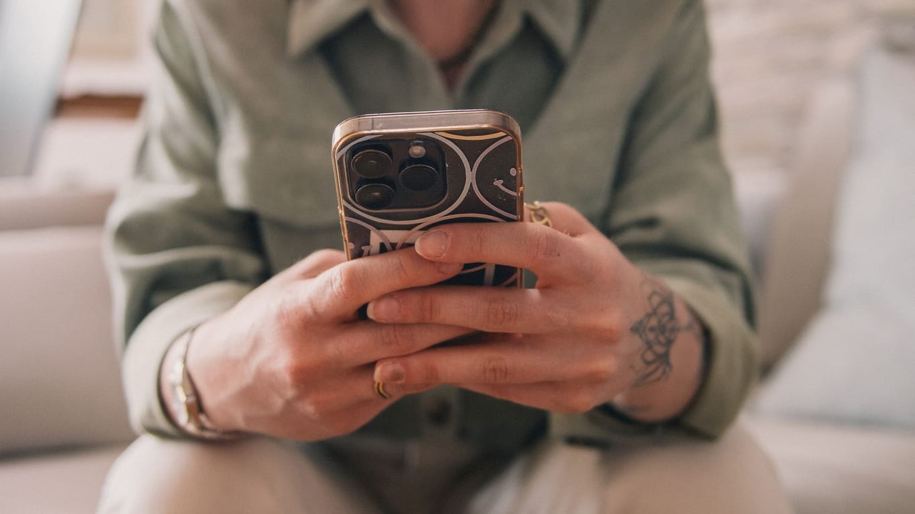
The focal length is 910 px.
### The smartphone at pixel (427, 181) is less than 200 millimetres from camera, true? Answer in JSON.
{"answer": false}

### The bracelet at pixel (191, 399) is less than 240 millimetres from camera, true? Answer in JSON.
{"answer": false}

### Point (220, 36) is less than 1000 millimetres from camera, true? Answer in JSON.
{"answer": true}

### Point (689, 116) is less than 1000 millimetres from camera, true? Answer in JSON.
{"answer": true}

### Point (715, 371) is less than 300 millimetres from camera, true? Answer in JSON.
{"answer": false}

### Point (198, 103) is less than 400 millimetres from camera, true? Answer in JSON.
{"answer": false}

